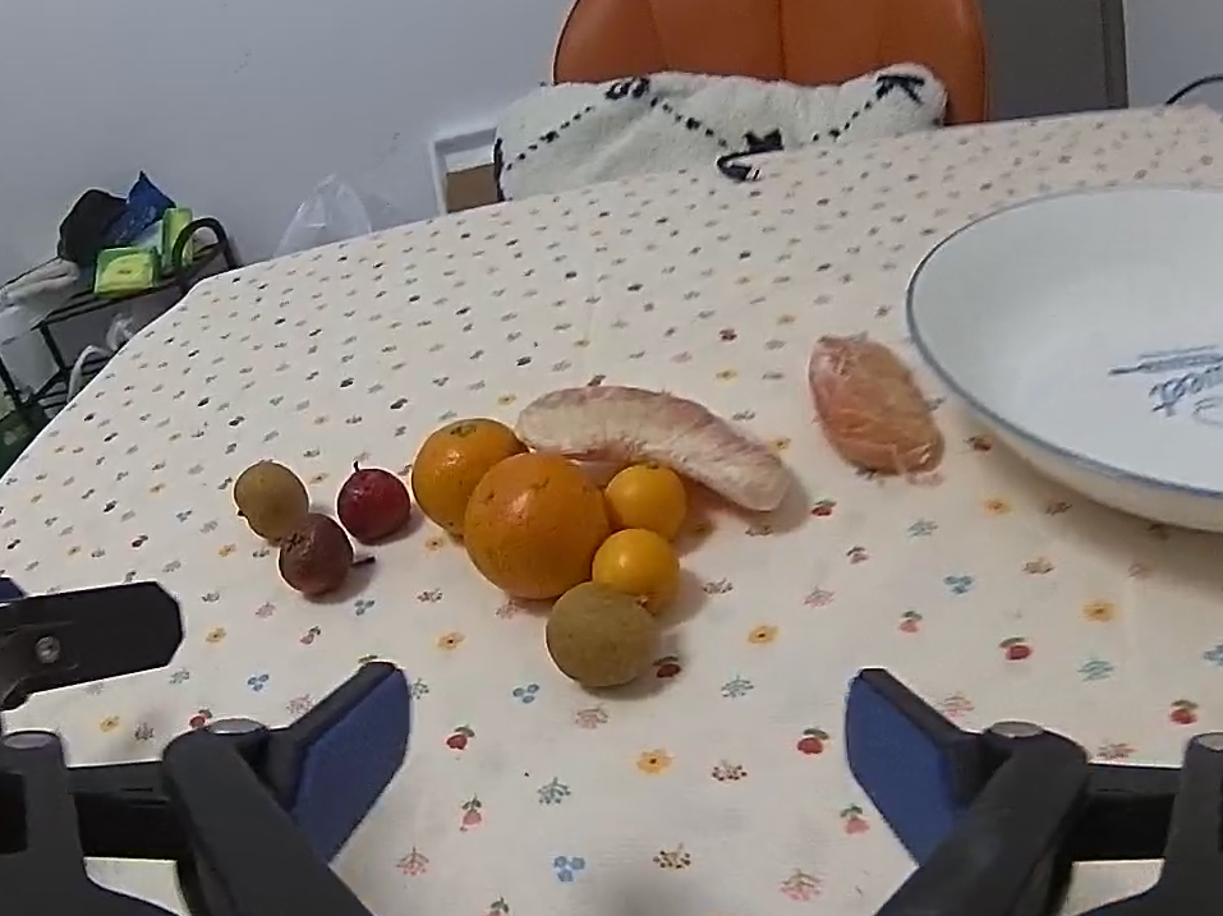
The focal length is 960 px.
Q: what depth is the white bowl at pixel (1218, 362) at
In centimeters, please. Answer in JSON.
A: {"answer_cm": 28.1}
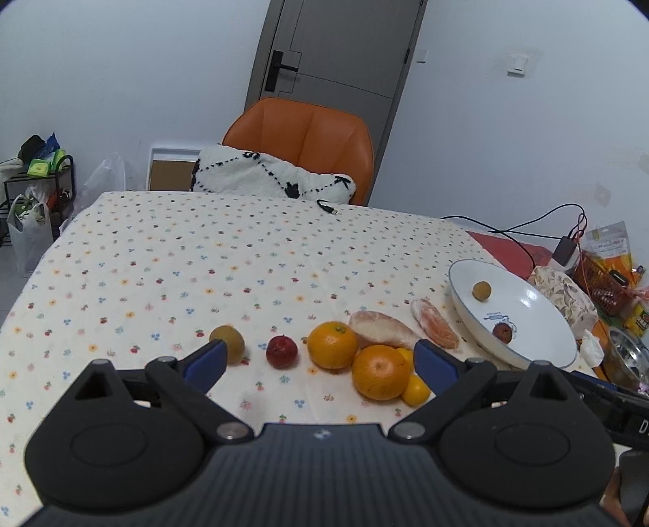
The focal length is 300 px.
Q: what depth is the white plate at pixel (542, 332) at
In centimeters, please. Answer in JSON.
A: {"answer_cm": 32.3}
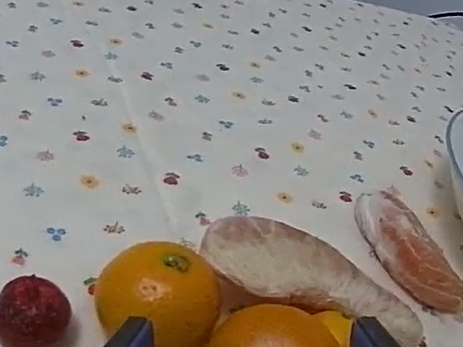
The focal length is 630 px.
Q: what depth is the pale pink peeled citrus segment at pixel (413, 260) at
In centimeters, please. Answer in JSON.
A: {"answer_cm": 25.5}
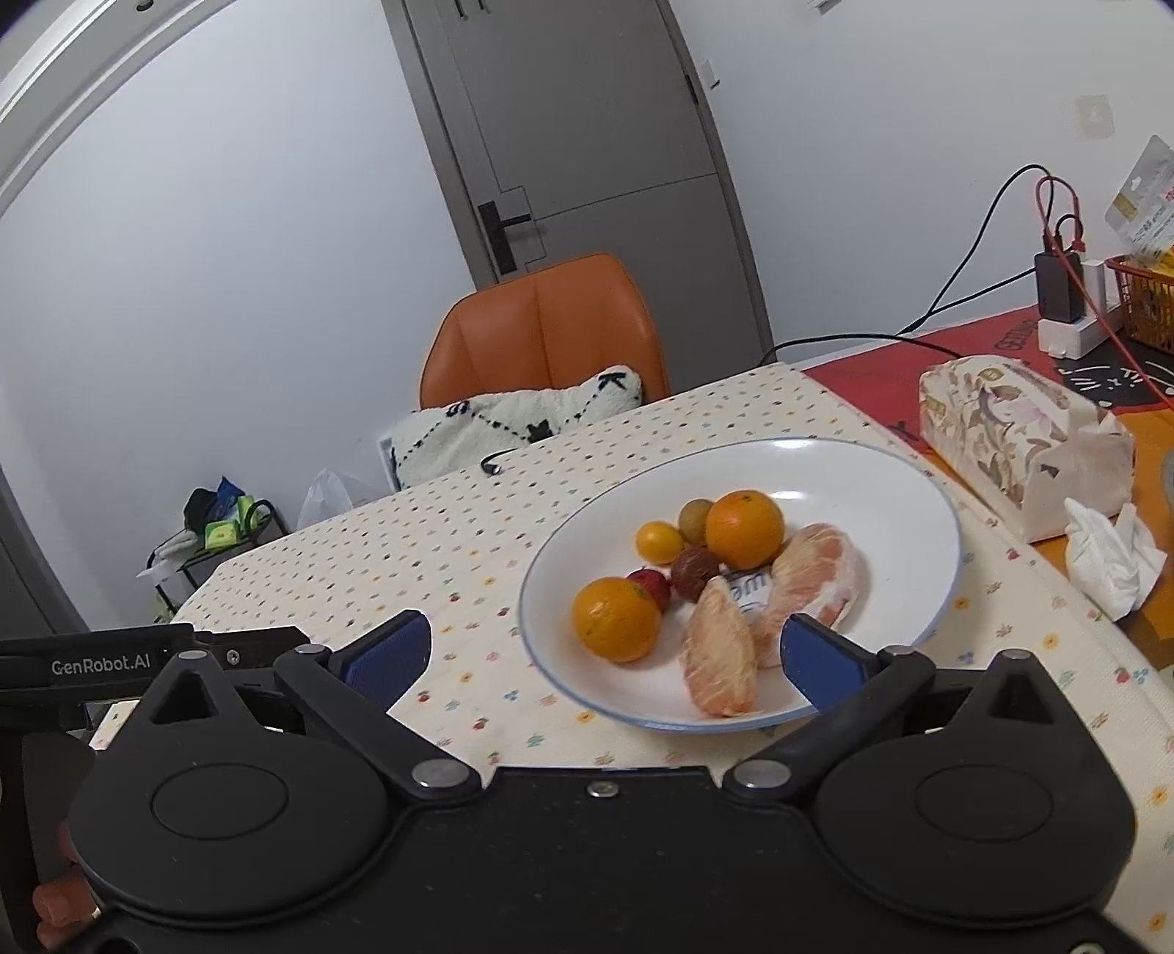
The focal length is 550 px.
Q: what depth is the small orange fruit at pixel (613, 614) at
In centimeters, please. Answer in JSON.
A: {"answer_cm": 22.4}
